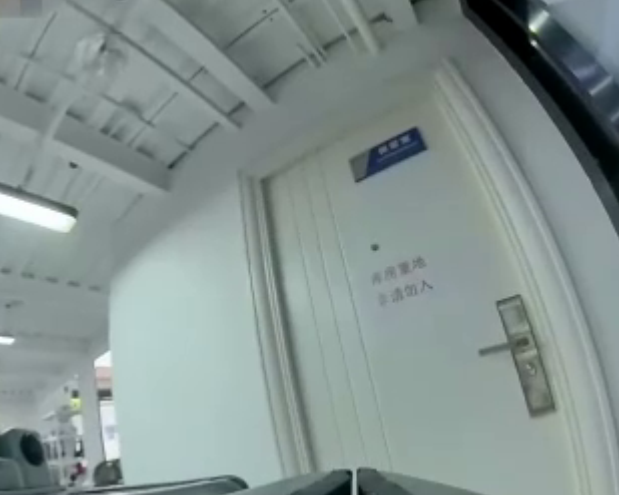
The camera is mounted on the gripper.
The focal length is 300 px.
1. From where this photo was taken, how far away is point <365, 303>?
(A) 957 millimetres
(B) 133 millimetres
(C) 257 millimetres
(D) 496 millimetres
(A)
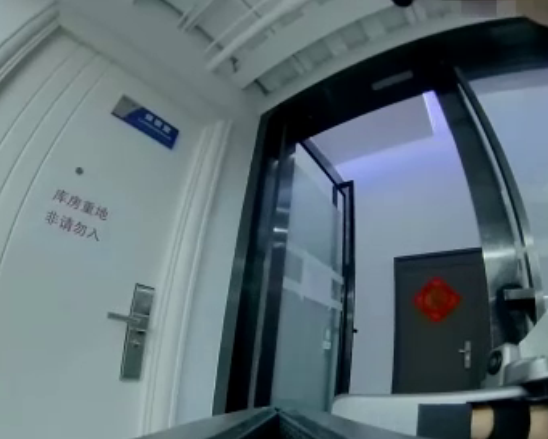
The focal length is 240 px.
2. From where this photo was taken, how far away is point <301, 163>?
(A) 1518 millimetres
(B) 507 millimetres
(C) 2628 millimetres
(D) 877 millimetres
(A)
